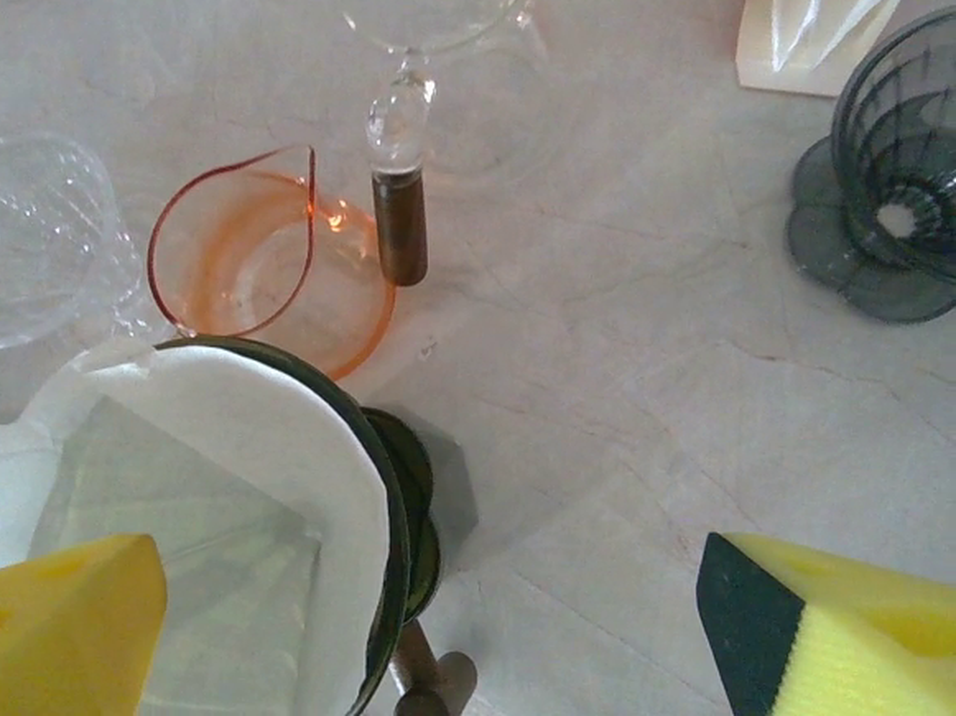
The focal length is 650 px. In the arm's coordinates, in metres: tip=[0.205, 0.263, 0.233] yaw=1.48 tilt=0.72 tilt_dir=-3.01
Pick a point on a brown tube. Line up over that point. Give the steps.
Brown tube: pixel (399, 190)
Spot straight below the gripper: (520, 507)
Gap right in the image ≈ -0.036 m
Gap up in the image ≈ 0.123 m
Image right, in the arm's axes = (cos(yaw), sin(yaw)) = (cos(1.48), sin(1.48)) = (0.091, 0.996)
Image up, in the arm's axes = (-sin(yaw), cos(yaw)) = (-0.996, 0.091)
Move = gap right × image right + gap up × image up = -0.036 × (0.091, 0.996) + 0.123 × (-0.996, 0.091) = (-0.126, -0.025) m
Target = tip + move = (0.205, 0.263) + (-0.126, -0.025) = (0.079, 0.238) m
Distance to move = √((-0.126)² + (-0.025)²) = 0.128 m
Lined up before the move (within 0.02 m)? 0.128 ≥ 0.02, so no
